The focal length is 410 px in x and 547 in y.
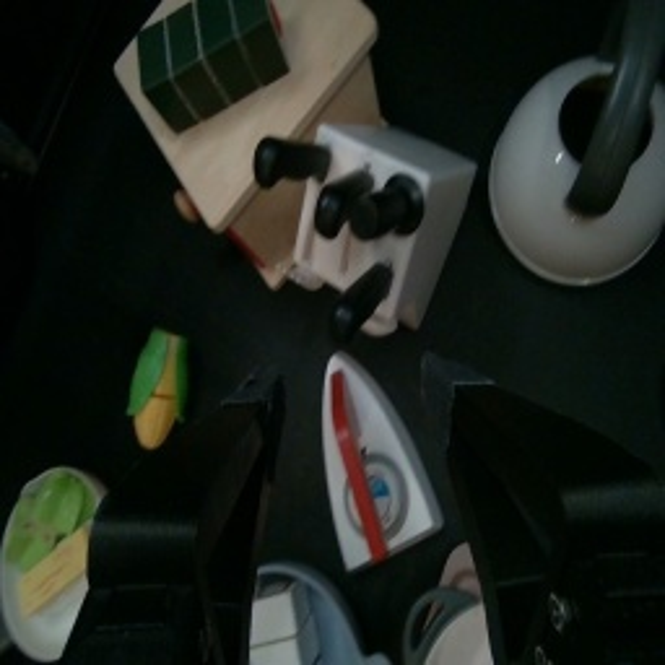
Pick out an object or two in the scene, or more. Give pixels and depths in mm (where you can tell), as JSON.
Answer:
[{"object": "white knife block", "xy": [370, 214], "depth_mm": 170}, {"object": "wooden cutting board", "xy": [268, 125]}, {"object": "white kettle", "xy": [583, 157]}]

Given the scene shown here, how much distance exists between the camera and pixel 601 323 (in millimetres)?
301

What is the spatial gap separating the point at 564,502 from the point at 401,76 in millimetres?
362

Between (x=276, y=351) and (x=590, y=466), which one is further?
(x=276, y=351)

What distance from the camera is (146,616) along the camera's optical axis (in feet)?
0.221

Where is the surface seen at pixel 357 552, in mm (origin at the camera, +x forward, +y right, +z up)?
(280, 16, -114)

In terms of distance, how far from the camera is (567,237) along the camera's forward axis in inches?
10.65

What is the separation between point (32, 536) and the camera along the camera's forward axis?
331 millimetres

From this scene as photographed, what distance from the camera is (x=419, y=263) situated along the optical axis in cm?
24.8

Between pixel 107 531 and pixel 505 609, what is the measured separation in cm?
9.0

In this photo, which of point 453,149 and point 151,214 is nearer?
point 453,149

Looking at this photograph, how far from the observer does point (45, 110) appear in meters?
0.470

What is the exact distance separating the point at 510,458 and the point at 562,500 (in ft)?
0.056

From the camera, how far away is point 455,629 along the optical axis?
229mm

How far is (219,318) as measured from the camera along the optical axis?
0.381m

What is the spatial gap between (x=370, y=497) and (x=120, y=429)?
0.265 metres

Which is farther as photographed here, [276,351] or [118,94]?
[118,94]

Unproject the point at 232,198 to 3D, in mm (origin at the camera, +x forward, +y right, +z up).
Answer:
(269, -67, 65)
